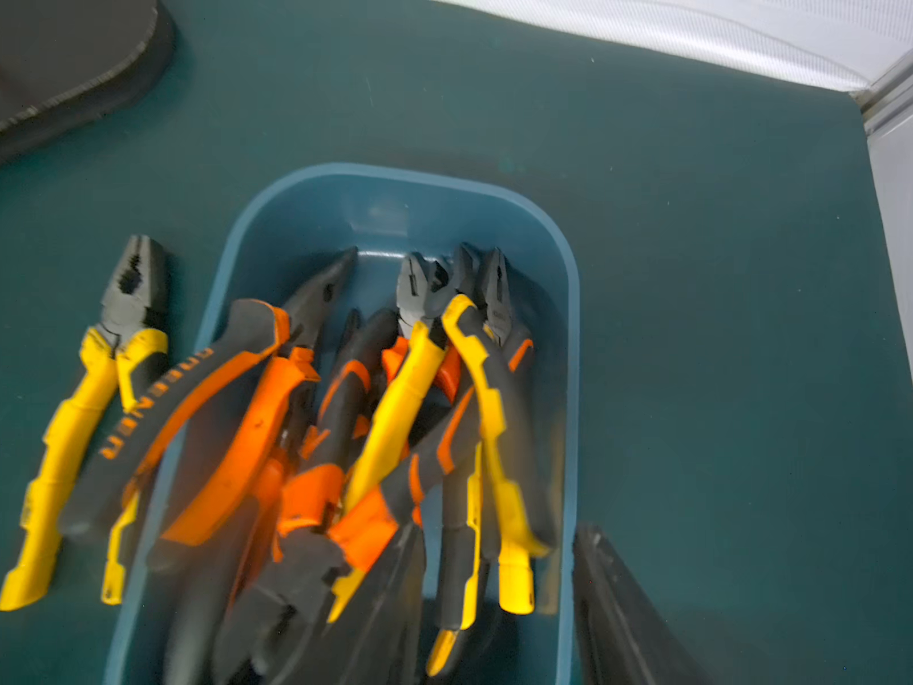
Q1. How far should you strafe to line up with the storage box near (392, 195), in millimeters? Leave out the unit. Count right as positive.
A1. -54

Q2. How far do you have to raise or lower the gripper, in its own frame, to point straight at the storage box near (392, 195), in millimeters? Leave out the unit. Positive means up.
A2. 58

